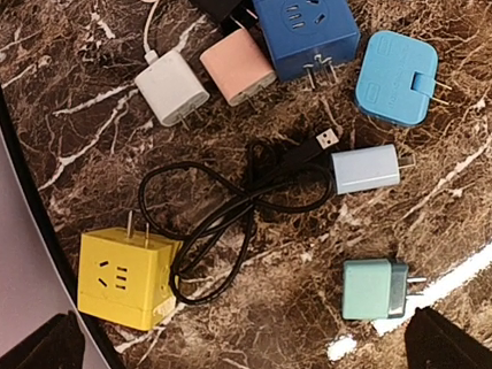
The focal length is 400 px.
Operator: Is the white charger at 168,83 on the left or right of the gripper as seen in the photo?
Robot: The answer is left.
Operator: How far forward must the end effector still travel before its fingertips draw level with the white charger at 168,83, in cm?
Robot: Estimated 22 cm.
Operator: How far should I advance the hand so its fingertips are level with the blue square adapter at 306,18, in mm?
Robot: About 189 mm.
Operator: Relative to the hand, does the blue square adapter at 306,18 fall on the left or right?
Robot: Going by the photo, right.
